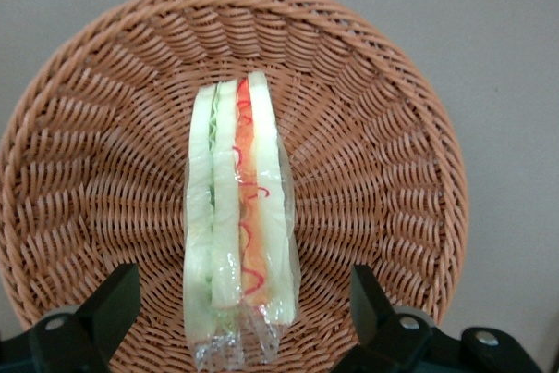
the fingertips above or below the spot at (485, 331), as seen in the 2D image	Above
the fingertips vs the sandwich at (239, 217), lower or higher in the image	Lower
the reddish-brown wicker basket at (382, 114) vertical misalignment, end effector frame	Up by 66 mm
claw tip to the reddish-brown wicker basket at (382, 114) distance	139 mm
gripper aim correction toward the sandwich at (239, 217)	Left by 3 mm, up by 26 mm
